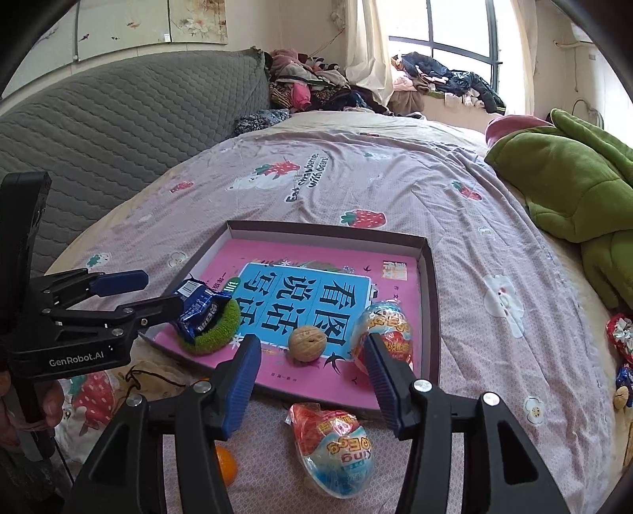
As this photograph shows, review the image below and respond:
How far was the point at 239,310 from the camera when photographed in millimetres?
252

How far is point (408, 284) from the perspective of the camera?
27.3cm

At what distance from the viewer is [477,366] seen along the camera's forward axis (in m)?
0.188

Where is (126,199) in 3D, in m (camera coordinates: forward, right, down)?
(0.617, -0.643, -0.266)

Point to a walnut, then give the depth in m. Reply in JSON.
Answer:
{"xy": [307, 343], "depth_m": 0.203}

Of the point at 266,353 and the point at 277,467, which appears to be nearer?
the point at 277,467

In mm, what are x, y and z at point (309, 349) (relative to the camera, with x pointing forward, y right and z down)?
(203, -4, 63)

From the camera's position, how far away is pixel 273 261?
0.327m

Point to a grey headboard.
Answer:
[118,131]

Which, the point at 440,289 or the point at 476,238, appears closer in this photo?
the point at 440,289

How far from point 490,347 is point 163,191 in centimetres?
76.7

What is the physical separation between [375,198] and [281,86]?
163.2cm

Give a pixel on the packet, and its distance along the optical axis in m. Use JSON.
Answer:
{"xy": [199, 306], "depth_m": 0.223}

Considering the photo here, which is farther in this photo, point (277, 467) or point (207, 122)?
point (207, 122)

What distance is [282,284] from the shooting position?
0.954 ft

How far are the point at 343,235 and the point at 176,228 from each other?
0.319m

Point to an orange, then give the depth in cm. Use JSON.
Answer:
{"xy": [225, 465], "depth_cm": 12.9}

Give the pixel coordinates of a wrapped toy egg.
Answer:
[385, 332]

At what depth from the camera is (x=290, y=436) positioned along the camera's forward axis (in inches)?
6.44

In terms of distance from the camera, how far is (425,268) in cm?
27.4

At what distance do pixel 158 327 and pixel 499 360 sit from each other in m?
0.381

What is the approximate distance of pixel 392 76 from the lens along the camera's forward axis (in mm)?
1678
